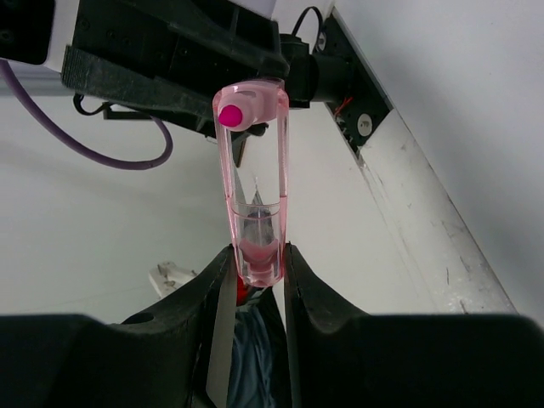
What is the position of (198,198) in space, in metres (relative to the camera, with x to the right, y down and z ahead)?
(-0.288, -0.030, 1.287)

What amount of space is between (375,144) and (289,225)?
0.349m

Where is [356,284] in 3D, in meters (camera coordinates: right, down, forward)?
(0.132, 0.124, 0.533)

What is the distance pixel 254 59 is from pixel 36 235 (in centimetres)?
113.3

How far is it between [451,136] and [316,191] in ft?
0.989

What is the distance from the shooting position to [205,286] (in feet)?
0.312

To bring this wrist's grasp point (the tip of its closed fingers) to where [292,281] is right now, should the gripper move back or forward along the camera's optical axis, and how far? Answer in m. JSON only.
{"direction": "back", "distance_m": 0.052}

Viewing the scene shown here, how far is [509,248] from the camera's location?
298 millimetres

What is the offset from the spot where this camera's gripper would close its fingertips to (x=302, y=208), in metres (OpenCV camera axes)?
(0.063, -0.015, 0.535)

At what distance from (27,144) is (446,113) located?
1106 millimetres

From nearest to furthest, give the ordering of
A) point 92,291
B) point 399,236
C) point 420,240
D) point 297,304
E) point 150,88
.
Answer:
point 297,304 → point 150,88 → point 420,240 → point 399,236 → point 92,291

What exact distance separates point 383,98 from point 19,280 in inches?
46.56

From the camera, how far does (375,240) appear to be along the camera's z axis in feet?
1.567

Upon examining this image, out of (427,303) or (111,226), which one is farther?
(111,226)

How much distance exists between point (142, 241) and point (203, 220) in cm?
24.0

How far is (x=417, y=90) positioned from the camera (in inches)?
14.59

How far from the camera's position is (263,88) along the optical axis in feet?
0.387

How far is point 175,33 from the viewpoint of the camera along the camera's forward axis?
0.186 m

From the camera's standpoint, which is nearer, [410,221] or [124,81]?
[124,81]

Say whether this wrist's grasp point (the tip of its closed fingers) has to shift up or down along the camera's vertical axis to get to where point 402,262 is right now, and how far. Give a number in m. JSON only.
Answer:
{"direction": "down", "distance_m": 0.052}

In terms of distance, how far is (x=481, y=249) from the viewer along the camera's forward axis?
32.4 cm

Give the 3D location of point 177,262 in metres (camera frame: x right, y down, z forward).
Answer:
(-0.376, 0.218, 1.308)

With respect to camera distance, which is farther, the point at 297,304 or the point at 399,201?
the point at 399,201

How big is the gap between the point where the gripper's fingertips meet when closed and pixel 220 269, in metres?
0.041

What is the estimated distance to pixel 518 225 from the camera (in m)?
0.288

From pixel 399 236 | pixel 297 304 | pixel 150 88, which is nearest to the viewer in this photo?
pixel 297 304

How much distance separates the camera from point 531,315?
288 millimetres
